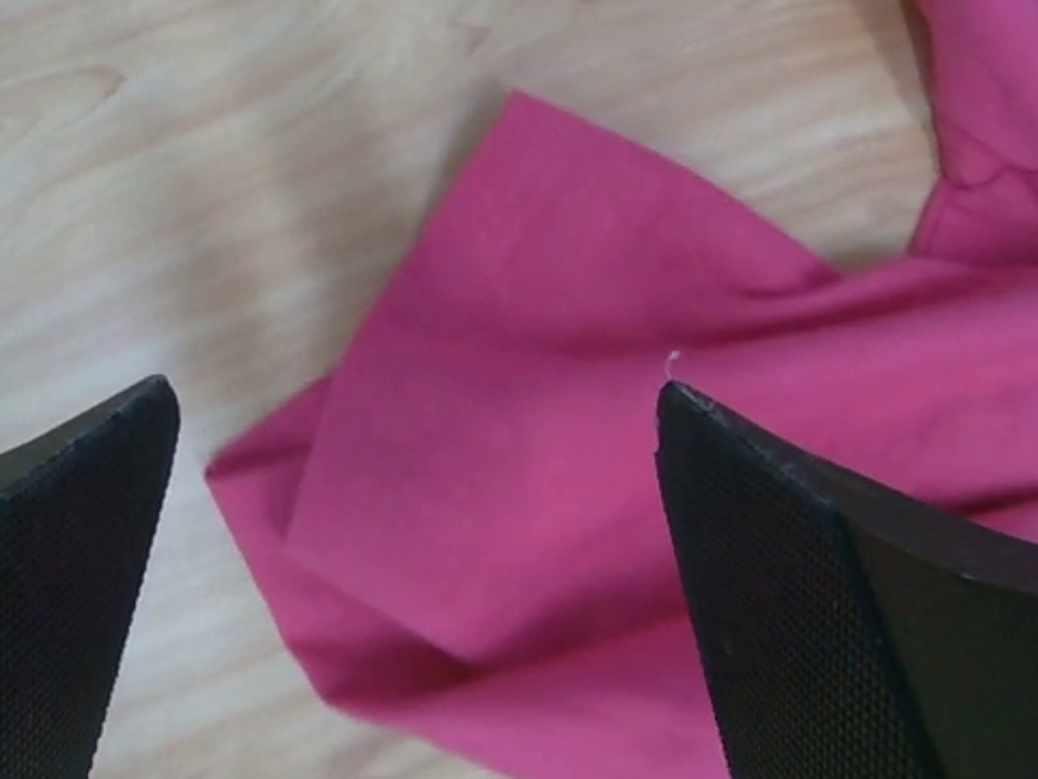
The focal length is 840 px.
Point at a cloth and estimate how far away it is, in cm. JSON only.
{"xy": [444, 515], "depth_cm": 19.8}
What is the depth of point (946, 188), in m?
0.227
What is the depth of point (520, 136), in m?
0.200
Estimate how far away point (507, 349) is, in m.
0.201
